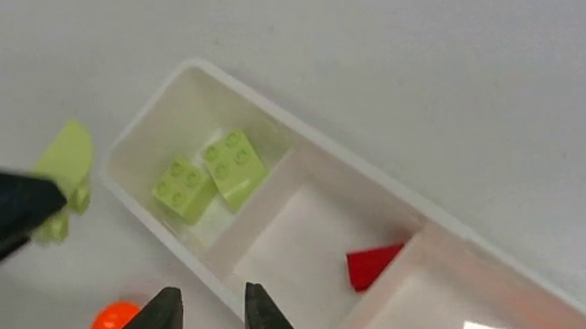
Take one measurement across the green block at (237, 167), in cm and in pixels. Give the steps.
True size ≈ 3.0 cm
Endpoints: (216, 181), (257, 156)
Size in the image = √((257 - 216)² + (181 - 156)²) = 48 px
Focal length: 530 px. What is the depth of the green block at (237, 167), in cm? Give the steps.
Distance = focal length · true size / size in the image = 530 · 3.0 / 48 = 33.1 cm
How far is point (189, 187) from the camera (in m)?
0.341
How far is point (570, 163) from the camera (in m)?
0.278
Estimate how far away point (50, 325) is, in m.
0.382
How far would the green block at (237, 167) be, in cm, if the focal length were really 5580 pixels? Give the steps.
Distance = focal length · true size / size in the image = 5580 · 3.0 / 48 = 348.8 cm
